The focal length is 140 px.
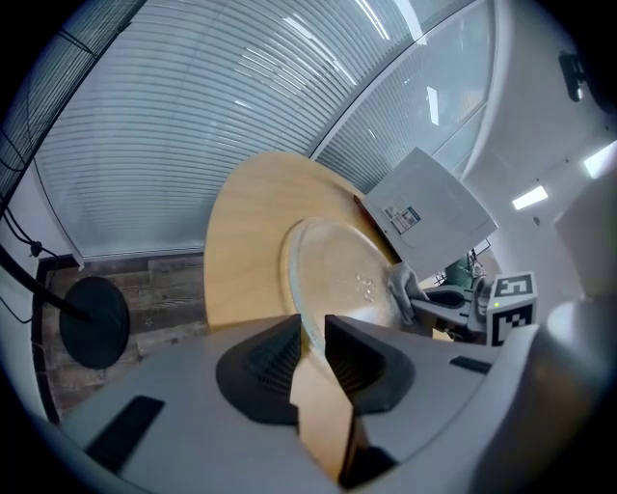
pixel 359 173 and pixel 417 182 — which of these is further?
pixel 359 173

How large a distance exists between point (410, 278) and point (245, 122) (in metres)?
0.619

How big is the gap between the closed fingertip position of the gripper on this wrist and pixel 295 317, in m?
0.020

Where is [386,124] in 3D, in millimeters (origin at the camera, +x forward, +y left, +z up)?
(572, -394, 632)

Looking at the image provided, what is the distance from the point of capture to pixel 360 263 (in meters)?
0.213

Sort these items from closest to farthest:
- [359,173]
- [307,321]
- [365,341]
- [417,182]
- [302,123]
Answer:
[365,341] < [307,321] < [417,182] < [302,123] < [359,173]

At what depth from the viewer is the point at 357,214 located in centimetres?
40.3

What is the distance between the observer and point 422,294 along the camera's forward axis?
197 millimetres

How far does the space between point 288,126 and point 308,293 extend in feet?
1.931

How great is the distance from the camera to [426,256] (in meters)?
0.296

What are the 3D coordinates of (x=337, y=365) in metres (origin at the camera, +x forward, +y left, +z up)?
(0.086, -0.020, -0.085)

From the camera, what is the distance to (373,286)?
198 mm

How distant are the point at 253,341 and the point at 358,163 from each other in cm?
92.9

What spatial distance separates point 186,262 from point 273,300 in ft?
2.998

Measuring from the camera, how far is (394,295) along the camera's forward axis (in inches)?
8.44

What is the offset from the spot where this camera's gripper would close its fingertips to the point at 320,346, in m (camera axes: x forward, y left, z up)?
(0.002, -0.001, -0.034)

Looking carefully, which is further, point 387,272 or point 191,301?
point 191,301

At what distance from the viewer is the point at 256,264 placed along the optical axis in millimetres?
119

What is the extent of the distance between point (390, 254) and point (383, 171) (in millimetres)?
848

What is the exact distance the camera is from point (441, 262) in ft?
0.884

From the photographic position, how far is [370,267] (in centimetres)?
22.5

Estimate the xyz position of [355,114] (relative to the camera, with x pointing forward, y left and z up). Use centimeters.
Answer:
(47.8, -19.2, 56.5)

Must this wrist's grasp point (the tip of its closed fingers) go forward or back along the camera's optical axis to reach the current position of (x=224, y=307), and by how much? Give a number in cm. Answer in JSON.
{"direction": "back", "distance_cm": 2.6}

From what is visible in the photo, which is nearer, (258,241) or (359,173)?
(258,241)

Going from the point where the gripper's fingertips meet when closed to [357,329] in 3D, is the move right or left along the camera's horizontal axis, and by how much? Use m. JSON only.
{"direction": "right", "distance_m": 0.022}

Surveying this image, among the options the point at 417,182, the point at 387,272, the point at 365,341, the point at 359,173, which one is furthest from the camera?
the point at 359,173

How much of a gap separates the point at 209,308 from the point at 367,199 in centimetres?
46.0
